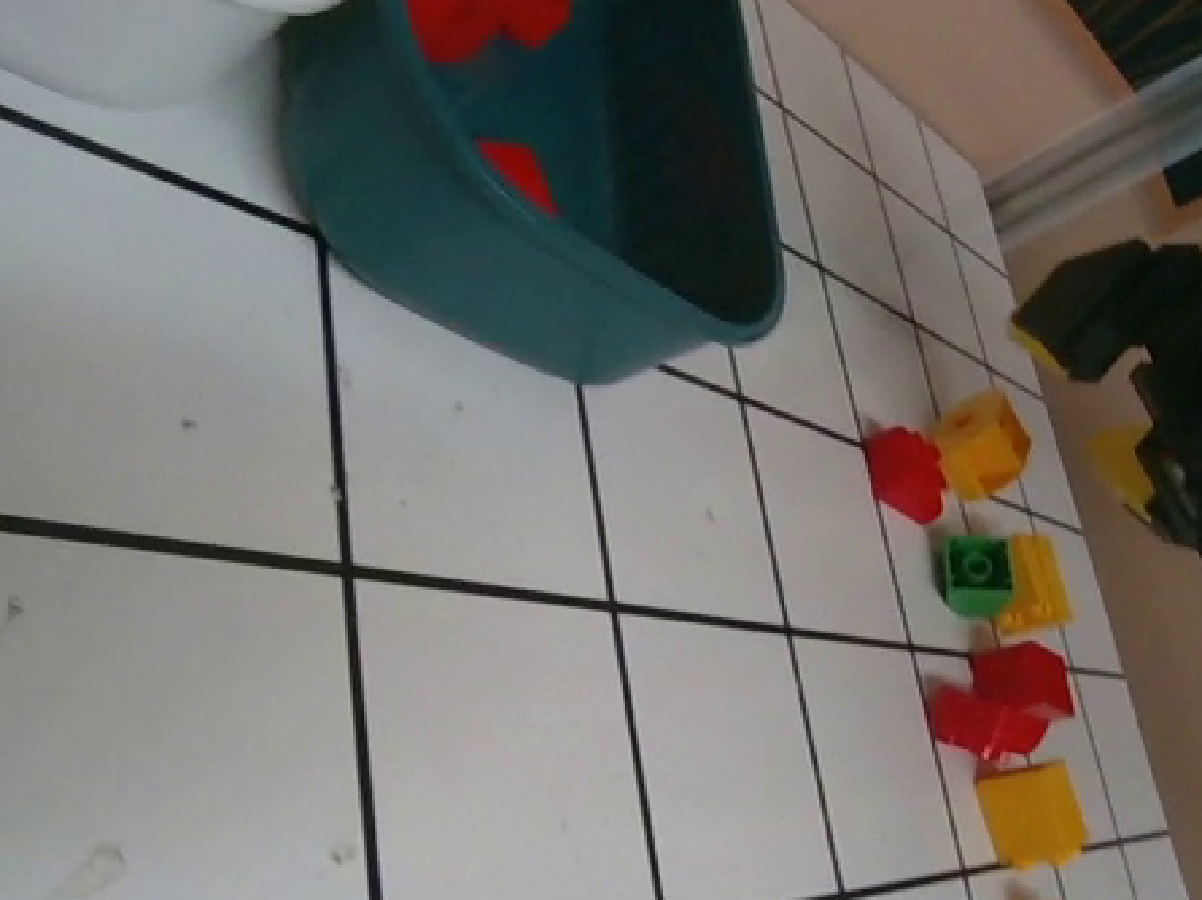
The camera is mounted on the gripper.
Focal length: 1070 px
Would a 2 inches slot accommodate the green lego seen at (976, 577) widthwise?
Yes.
In this picture, how far from the camera is the yellow lego seen at (982, 443)? Report lengths in inches. Tell me briefly.
Somewhere near 21.1 inches.
Depth reading at the white tub? Report lengths in inches. Tell me briefly.
Close to 8.9 inches.
